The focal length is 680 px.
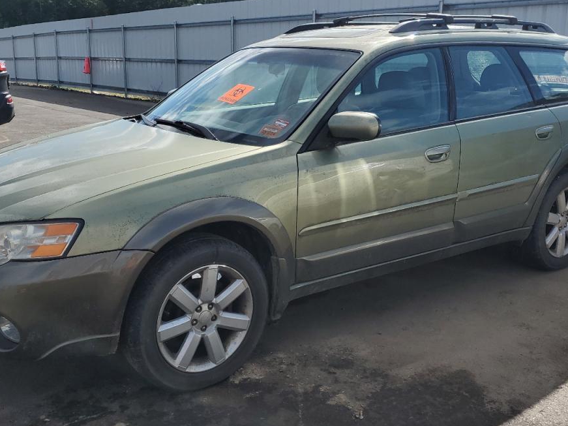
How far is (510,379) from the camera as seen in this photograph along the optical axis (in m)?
3.49

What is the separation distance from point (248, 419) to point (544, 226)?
2.84m

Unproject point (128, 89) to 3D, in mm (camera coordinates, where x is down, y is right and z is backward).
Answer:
(-3868, -4870, -21112)

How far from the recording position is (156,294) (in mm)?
3005

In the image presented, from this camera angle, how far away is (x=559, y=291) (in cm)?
473

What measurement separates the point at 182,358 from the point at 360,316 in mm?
1460

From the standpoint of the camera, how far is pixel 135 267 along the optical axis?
293 cm

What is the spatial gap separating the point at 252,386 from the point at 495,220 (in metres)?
2.07

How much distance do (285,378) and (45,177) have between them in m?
1.55

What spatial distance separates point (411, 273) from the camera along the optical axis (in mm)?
5064

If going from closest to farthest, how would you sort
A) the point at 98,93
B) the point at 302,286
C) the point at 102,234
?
the point at 102,234, the point at 302,286, the point at 98,93

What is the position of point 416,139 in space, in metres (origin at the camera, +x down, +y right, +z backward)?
(-0.42, 0.76, -3.91)

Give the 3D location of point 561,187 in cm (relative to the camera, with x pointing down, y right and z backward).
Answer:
(-18, 196, -484)

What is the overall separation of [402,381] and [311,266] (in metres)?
0.75

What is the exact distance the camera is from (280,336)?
3.94m

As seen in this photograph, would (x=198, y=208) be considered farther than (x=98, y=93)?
No

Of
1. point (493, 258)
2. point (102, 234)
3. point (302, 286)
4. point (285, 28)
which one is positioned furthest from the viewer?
point (285, 28)

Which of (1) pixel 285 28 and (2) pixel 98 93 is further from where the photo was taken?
(2) pixel 98 93

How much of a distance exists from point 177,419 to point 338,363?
3.21ft

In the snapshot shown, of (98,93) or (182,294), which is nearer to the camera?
(182,294)

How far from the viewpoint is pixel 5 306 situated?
2.76 m

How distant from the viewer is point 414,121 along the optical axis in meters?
3.98

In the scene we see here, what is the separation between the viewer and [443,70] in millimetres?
4193
